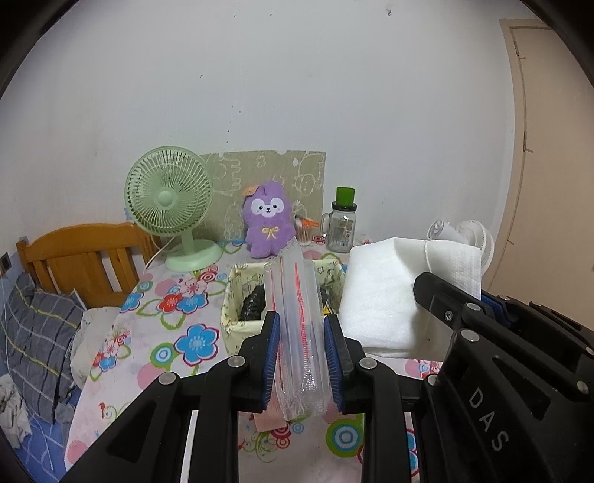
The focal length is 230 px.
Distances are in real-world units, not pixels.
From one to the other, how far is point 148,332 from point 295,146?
620 millimetres

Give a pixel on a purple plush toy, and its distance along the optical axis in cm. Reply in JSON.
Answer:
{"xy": [267, 223], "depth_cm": 60.6}

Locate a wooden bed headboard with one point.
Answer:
(81, 260)

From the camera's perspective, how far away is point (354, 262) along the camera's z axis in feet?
0.463

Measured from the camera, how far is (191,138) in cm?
55.3

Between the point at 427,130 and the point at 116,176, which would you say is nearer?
the point at 116,176

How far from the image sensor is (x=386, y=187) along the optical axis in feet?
2.439

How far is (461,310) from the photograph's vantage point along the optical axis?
81mm

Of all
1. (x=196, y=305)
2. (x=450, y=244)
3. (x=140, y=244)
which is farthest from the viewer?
(x=140, y=244)

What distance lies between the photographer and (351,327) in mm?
120

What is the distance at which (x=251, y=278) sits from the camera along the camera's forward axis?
0.408m

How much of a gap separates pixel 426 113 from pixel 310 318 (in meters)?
0.888

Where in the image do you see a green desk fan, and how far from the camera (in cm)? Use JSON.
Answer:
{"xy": [170, 219], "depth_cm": 44.9}

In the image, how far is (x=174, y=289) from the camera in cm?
48.4

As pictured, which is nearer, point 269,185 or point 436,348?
point 436,348

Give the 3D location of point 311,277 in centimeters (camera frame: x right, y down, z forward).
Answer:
(0.8, 1.1, 14.2)

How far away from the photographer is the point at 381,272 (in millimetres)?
128

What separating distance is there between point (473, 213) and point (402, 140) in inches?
22.30

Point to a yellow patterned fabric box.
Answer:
[237,294]

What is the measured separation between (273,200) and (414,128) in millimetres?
577

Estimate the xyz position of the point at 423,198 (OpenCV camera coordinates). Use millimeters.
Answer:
(495, -240, 791)
